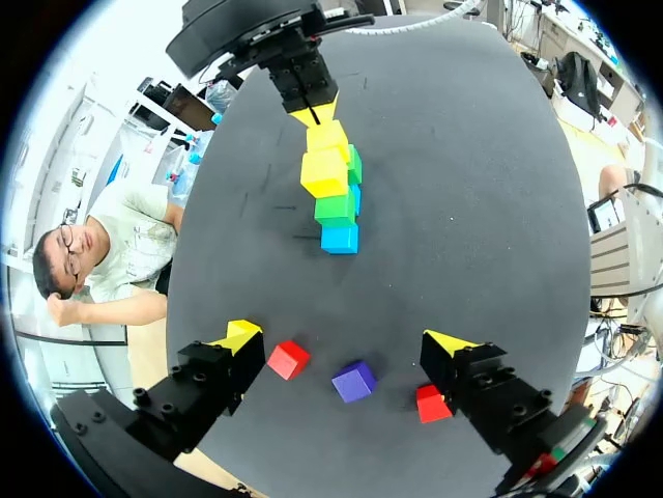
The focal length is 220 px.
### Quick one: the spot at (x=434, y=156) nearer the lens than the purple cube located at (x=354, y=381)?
Nope

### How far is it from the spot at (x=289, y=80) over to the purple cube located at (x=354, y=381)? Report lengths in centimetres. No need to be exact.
Around 27 centimetres, point to point.

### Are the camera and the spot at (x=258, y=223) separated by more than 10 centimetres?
Yep

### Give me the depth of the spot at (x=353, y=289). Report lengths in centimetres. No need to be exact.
Somewhere near 22 centimetres.

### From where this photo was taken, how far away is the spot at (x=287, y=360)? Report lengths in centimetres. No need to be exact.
Roughly 20 centimetres.

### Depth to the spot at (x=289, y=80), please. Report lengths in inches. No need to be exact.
Around 5 inches.

